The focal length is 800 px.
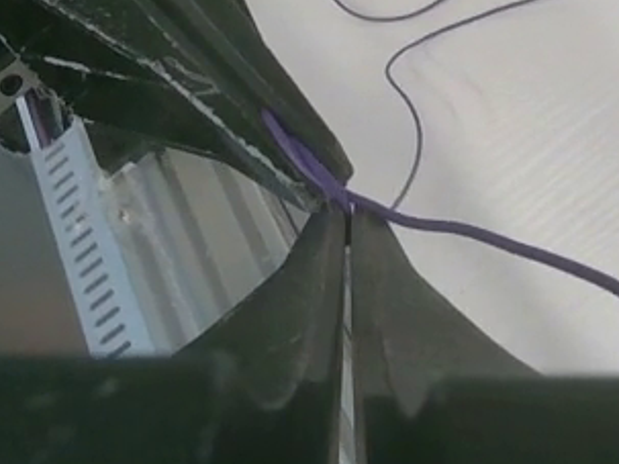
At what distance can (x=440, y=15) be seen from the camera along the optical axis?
1.309ft

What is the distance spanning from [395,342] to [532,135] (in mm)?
293

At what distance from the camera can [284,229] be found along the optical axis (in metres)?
0.410

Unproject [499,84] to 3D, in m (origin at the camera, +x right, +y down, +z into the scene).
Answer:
(0.091, -0.070, 0.372)

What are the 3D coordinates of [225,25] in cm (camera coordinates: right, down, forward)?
(-1.6, -4.0, 15.3)

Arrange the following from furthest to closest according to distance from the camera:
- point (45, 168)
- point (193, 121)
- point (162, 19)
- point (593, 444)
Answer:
1. point (45, 168)
2. point (193, 121)
3. point (162, 19)
4. point (593, 444)

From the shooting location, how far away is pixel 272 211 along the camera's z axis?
41.6 cm

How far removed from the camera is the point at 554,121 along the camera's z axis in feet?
1.164

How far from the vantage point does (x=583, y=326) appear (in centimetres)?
32.6

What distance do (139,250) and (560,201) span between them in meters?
0.230

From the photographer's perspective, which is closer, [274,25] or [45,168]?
[274,25]

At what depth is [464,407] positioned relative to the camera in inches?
1.31

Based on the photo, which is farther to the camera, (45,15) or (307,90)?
(307,90)

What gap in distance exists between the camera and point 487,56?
38.0 cm

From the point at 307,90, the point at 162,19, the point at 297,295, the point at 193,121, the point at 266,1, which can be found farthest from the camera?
the point at 266,1

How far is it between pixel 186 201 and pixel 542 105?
0.199 m

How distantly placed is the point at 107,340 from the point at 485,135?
22.9cm

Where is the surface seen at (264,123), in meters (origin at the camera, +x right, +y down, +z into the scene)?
(-0.009, -0.021, 0.156)

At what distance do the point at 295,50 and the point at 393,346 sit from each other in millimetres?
372

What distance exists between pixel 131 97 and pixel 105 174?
30.2 cm

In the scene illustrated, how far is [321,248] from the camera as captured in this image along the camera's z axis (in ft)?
0.392

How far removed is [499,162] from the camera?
1.190ft

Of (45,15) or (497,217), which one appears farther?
(497,217)
